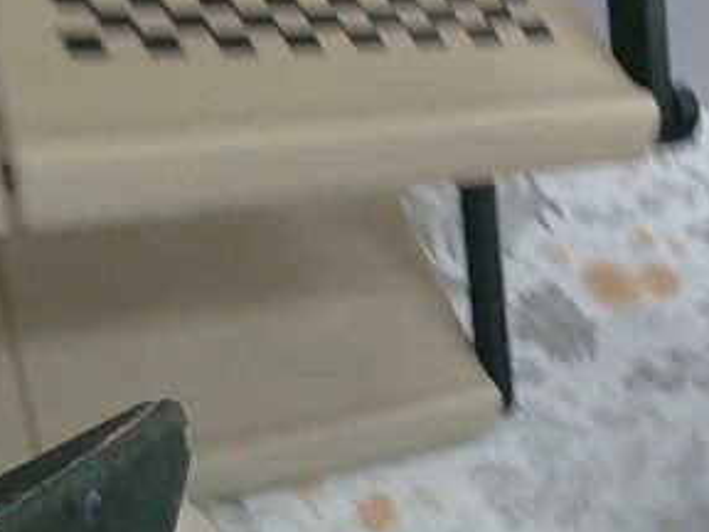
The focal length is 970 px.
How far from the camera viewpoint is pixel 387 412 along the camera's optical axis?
49.3 cm

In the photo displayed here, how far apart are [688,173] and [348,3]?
0.439 meters

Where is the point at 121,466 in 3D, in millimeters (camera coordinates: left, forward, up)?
(29, 127, -26)

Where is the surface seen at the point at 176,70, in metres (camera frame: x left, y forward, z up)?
(0.057, 0.325, 0.063)

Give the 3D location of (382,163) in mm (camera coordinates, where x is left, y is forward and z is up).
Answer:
(-10, 333, 35)

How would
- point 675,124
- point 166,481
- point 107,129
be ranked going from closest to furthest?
point 166,481 < point 107,129 < point 675,124

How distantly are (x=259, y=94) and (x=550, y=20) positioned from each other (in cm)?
13.5

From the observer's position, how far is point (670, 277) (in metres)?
0.645

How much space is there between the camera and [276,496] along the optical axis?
0.484 meters

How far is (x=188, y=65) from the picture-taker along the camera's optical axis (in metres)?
0.327

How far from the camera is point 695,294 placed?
64.2cm

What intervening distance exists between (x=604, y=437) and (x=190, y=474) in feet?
0.788

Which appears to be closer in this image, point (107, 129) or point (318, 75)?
point (107, 129)

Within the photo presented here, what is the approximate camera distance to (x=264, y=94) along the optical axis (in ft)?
1.070

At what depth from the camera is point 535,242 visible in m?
0.638

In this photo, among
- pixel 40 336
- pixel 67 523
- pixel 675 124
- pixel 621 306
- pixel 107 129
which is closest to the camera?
pixel 67 523

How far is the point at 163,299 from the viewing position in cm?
51.5

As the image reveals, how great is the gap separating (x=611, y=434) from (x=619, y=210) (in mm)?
192

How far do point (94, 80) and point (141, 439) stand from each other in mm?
202

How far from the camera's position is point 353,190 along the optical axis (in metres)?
0.336

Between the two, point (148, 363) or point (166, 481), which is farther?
point (148, 363)

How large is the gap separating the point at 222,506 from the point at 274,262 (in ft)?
0.455

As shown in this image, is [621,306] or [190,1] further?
[621,306]
